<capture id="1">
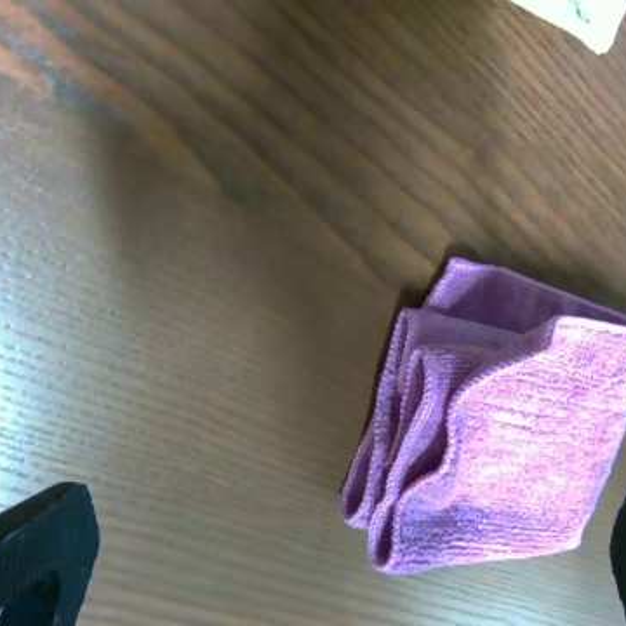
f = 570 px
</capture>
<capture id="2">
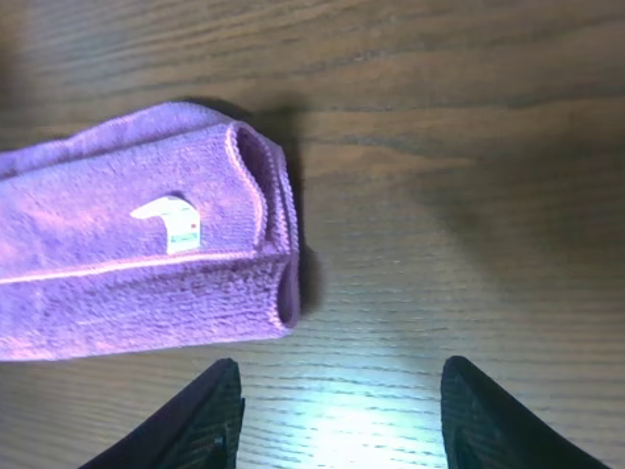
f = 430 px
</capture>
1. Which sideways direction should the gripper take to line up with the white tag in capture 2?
left
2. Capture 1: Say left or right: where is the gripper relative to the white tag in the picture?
left
